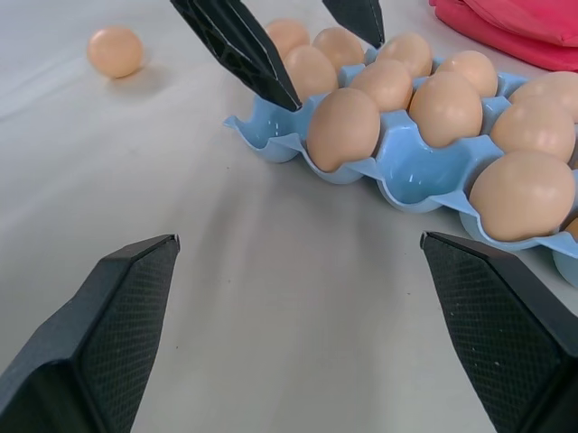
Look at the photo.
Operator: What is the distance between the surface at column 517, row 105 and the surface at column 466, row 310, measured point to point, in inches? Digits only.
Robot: 6.2
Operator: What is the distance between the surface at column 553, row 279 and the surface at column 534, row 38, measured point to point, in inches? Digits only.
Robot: 10.3
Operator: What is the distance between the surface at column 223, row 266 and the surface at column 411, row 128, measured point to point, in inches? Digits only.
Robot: 4.8
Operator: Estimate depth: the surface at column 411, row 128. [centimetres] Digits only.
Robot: 18.9
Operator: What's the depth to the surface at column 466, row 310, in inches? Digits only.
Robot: 3.2
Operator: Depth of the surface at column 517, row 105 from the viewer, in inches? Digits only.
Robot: 7.4
